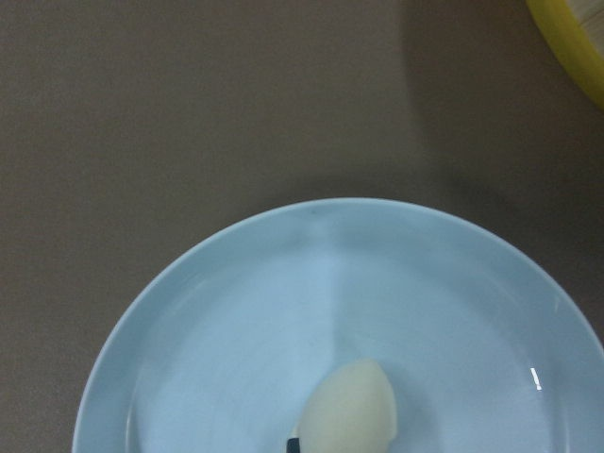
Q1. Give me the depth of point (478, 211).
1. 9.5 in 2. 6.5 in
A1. 2

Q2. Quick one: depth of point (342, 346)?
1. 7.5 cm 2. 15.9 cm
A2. 2

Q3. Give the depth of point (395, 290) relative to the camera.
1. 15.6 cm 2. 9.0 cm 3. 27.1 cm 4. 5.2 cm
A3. 1

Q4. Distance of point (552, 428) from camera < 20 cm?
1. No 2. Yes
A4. 2

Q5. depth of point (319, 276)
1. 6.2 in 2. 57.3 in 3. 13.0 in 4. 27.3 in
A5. 1

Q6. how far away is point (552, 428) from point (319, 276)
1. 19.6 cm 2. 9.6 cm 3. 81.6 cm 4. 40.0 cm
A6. 2

